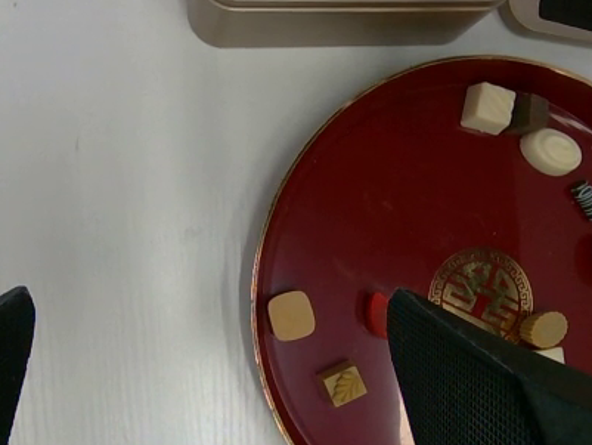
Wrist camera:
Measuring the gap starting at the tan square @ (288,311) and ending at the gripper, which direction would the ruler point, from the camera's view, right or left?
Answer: left
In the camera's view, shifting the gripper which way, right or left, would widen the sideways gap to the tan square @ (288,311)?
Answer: left
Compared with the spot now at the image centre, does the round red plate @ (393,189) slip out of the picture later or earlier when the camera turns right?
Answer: later
